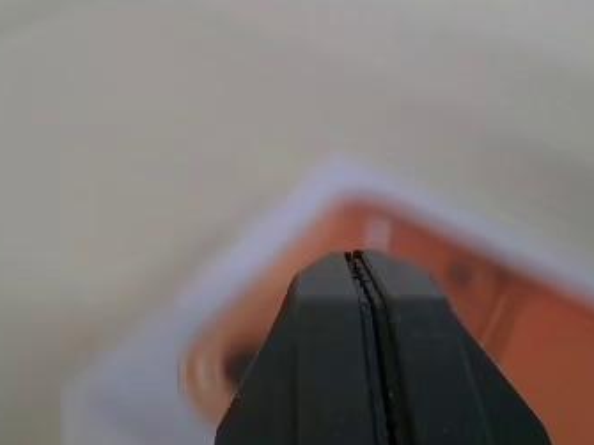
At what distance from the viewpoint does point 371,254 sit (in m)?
0.096

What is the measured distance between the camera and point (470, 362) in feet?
0.231

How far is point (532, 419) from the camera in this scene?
6.8cm

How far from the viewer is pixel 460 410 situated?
0.064m

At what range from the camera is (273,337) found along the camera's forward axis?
77 millimetres
